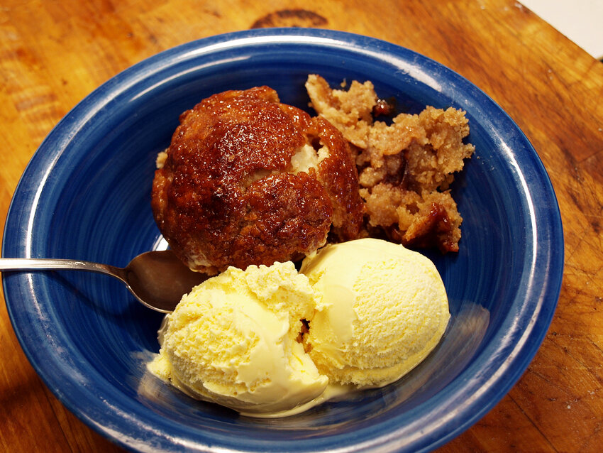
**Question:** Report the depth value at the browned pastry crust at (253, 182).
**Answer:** approximately 8.7 inches

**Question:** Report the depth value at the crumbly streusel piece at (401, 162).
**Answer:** approximately 9.8 inches

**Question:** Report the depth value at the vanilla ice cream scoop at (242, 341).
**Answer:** approximately 7.9 inches

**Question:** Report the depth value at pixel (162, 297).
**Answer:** approximately 9.5 inches

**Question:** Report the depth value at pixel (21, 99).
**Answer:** approximately 11.2 inches

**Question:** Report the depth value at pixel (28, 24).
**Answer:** approximately 11.9 inches

